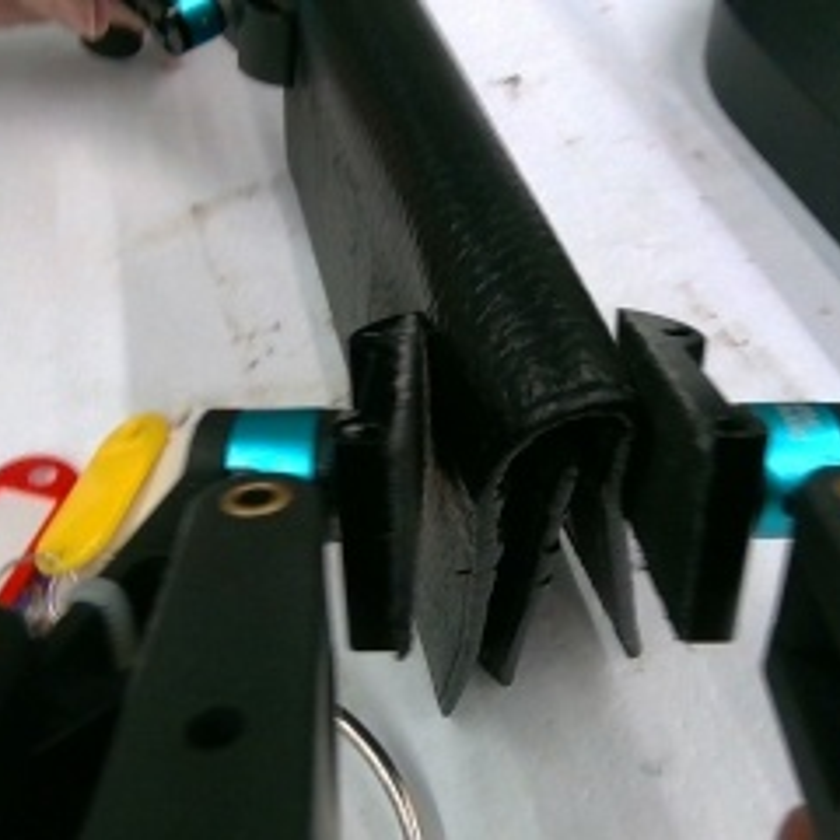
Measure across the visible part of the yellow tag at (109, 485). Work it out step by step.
True size ≈ 4.5 cm
Endpoints: (55, 571), (154, 414)
Size in the image = √((154 - 55)² + (571 - 414)²) = 186 px
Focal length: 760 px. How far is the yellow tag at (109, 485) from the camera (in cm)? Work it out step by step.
Distance from the camera = focal length × true size / size in the image = 760 × 4.5 / 186 = 18.4 cm
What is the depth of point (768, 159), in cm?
23.2
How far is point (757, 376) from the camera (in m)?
0.19
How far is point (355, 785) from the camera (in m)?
0.15
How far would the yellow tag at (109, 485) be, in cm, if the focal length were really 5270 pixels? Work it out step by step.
Distance from the camera = focal length × true size / size in the image = 5270 × 4.5 / 186 = 127.5 cm
